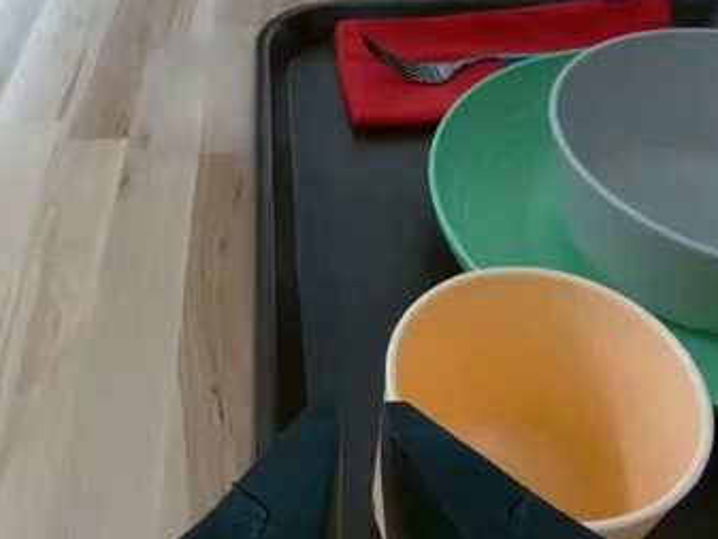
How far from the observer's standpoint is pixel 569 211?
0.317 meters

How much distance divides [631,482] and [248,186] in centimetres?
25.3

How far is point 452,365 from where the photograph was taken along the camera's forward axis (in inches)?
9.25

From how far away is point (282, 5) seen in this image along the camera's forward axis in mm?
548

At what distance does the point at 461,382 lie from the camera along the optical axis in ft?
0.800

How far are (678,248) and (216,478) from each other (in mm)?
195

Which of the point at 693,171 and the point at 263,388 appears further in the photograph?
the point at 693,171

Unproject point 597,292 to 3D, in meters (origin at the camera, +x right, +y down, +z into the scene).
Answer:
(0.072, 0.007, 0.215)

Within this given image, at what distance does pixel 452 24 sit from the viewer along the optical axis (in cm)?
49.7

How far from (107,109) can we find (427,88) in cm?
20.5

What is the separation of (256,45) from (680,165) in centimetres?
26.8

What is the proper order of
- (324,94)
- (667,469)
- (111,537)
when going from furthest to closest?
(324,94) → (111,537) → (667,469)

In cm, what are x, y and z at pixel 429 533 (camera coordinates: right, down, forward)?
(0.8, 3.1, 7.8)

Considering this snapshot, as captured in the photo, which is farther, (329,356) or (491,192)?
(491,192)

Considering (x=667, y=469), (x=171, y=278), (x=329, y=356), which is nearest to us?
(x=667, y=469)

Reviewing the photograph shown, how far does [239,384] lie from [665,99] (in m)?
0.263

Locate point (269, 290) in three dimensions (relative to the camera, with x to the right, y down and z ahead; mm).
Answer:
(-42, 10, 316)

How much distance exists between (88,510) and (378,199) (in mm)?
218

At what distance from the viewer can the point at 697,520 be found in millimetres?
260

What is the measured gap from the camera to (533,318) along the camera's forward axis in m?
0.227

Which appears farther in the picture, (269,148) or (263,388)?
(269,148)

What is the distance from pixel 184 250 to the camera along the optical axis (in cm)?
35.2

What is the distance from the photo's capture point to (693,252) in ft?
0.853
